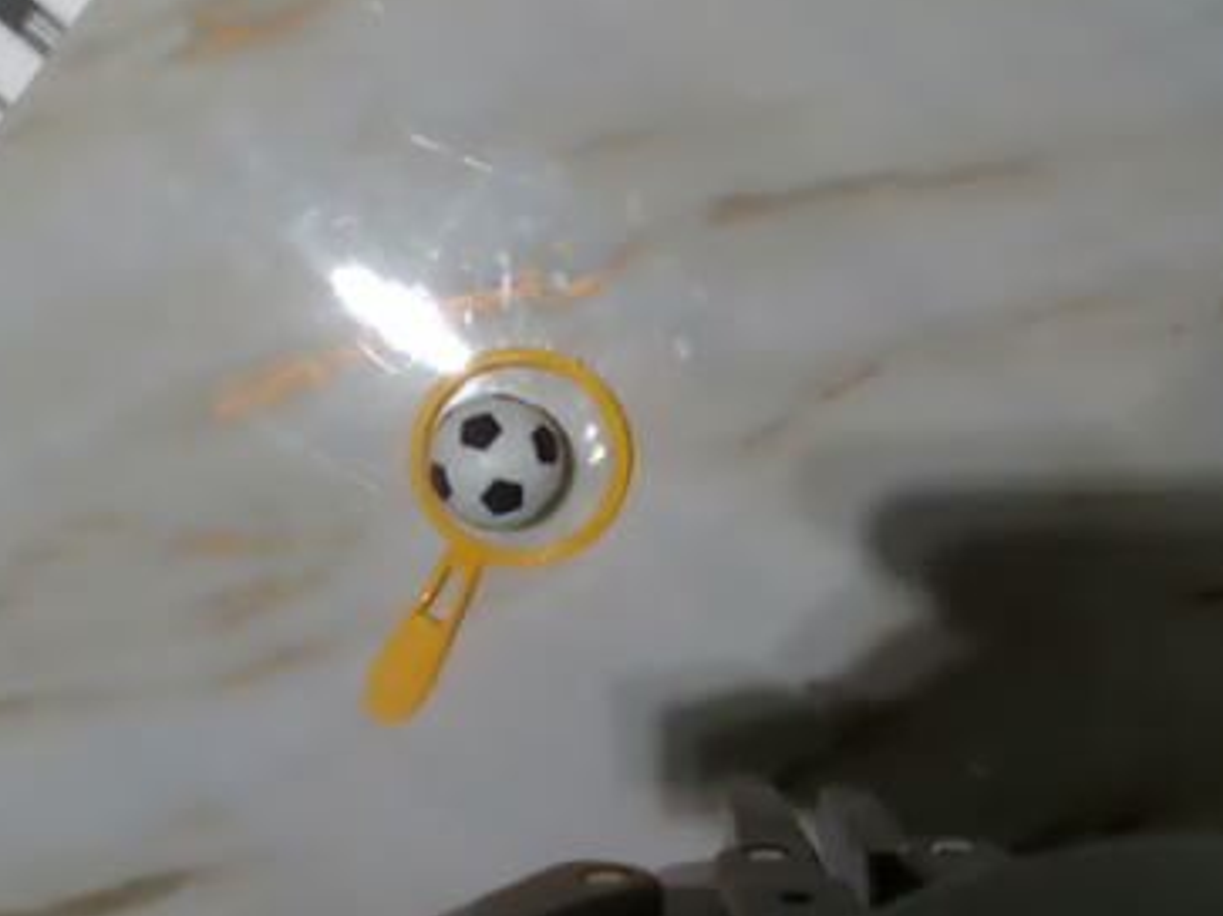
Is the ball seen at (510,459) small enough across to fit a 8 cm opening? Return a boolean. True
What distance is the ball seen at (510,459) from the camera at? 38.2 cm.
